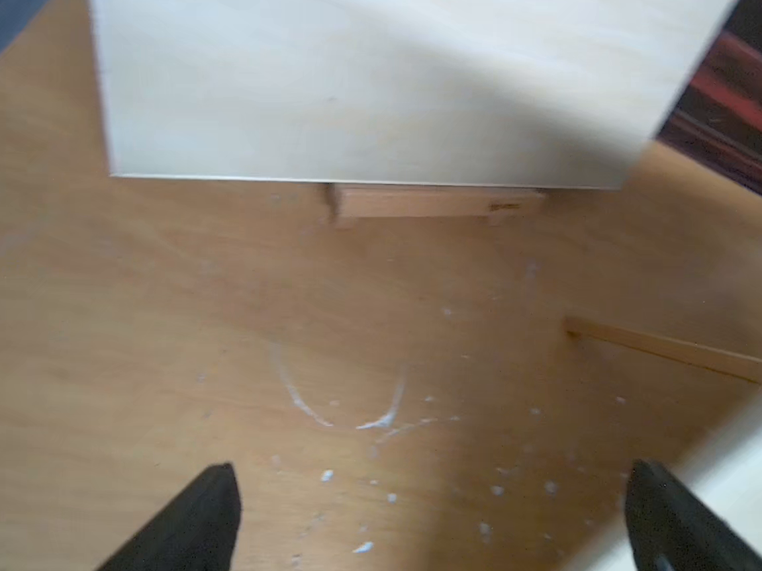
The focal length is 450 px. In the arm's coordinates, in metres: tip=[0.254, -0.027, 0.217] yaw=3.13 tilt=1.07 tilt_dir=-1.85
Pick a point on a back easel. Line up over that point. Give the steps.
Back easel: at (433, 202)
Going straight down, the gripper lands at: (262, 508)
Error right in the picture ≈ 0.088 m
Error up in the picture ≈ 0.196 m
Picture right, in the arm's axes = (cos(yaw), sin(yaw)) = (cos(3.13), sin(3.13)) = (-1.000, 0.012)
Picture up, in the arm's axes = (-sin(yaw), cos(yaw)) = (-0.012, -1.000)
Move = error right · picture right + error up · picture up = 0.088 · (-1.000, 0.012) + 0.196 · (-0.012, -1.000) = (-0.090, -0.195) m
New position = tip + move = (0.254, -0.027) + (-0.090, -0.195) = (0.164, -0.222) m
Distance to move = √((-0.090)² + (-0.195)²) = 0.215 m
Lined up before the move (within 0.02 m)? 0.215 ≥ 0.02, so no
